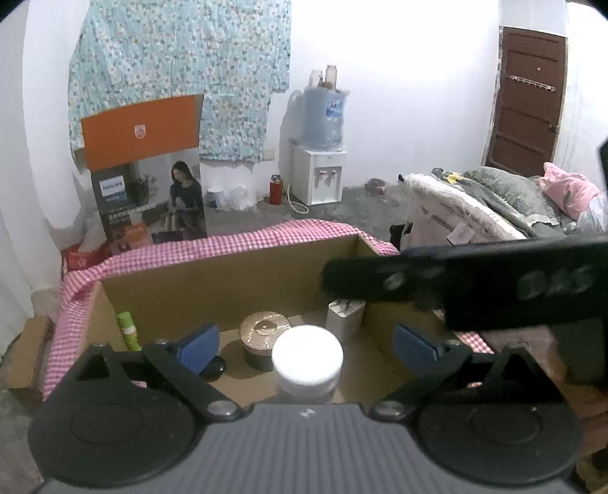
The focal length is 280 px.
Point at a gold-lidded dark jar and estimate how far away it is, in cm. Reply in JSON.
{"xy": [263, 334], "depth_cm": 29.4}
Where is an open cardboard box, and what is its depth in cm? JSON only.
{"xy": [227, 281], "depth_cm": 31.1}
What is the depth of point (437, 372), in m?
0.076
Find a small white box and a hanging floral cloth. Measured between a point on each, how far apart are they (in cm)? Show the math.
Small white box: pixel (345, 319), depth ~ 32.2 cm
Hanging floral cloth: pixel (178, 68), depth ~ 122.8 cm
Offset in the image plane ~ 140.5 cm
Depth offset = 122.8 - 32.2 = 90.6 cm
Total distance = sqrt(offset in the image plane**2 + depth offset**2) = sqrt(140.5**2 + 90.6**2) = 167.2 cm
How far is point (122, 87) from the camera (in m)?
1.133
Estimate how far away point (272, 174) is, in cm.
182.7
